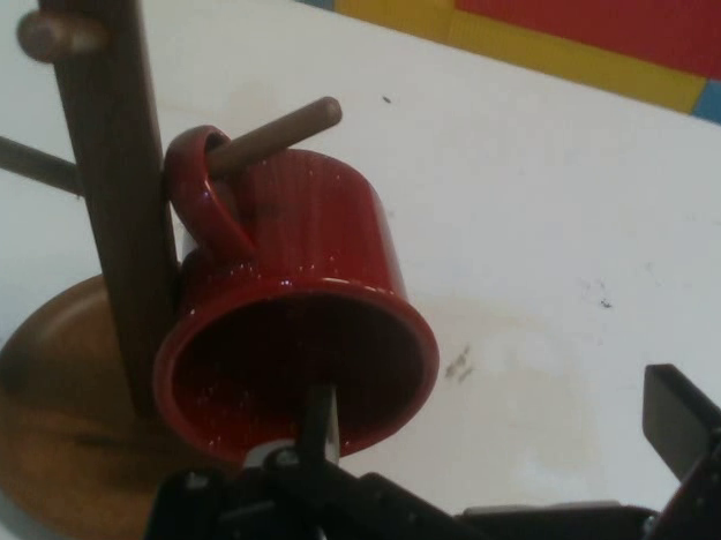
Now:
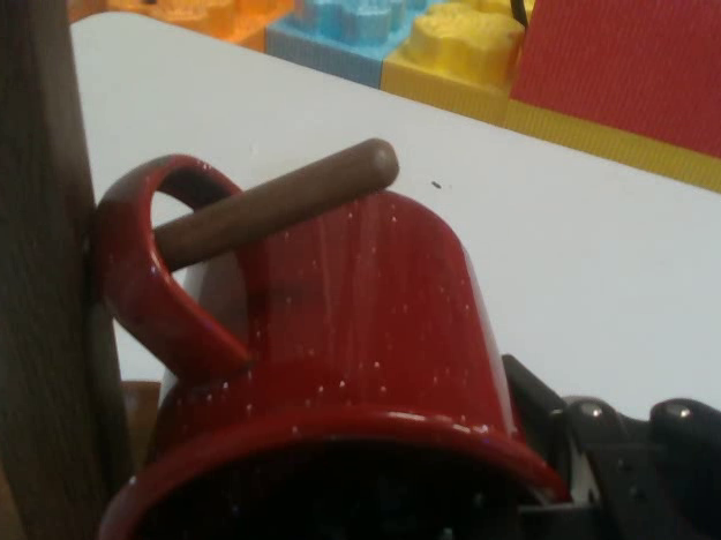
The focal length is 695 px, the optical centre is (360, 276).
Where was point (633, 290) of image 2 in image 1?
[542, 181]
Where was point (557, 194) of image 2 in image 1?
[486, 104]
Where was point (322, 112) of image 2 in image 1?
[284, 39]
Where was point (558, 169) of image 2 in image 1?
[488, 81]
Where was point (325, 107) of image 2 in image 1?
[287, 34]
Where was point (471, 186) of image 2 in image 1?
[414, 101]
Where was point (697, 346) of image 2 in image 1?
[587, 222]
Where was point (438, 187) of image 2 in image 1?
[389, 101]
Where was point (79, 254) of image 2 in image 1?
[160, 175]
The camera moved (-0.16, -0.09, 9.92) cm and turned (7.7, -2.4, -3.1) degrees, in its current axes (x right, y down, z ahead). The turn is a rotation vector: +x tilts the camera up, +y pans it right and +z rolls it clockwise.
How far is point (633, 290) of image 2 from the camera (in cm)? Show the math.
In image 1: (542, 181)
Lens distortion: small
With the camera's turn undone = (542, 181) rotated by (-7.7, 2.4, 3.1) degrees = (574, 285)
Disparity in x = 574 - 633 = -59 px
Pixels from centre = 574 - 360 = 214 px
Depth = (focal length * move right - pixels from centre * move ahead) / disparity = (695 * (-0.16) - 214 * 9.92) / (-59) = (-111.2 - 2122.88) / (-59) = -2234.08 / (-59) = 37.9 cm
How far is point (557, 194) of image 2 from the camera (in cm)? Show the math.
In image 1: (486, 104)
Lens distortion: small
With the camera's turn undone = (486, 104) rotated by (-7.7, 2.4, 3.1) degrees = (520, 207)
Disparity in x = 520 - 557 = -37 px
Pixels from centre = 520 - 360 = 160 px
Depth = (focal length * move right - pixels from centre * move ahead) / disparity = (695 * (-0.16) - 160 * 9.92) / (-37) = (-111.2 - 1587.2) / (-37) = -1698.4 / (-37) = 45.9 cm
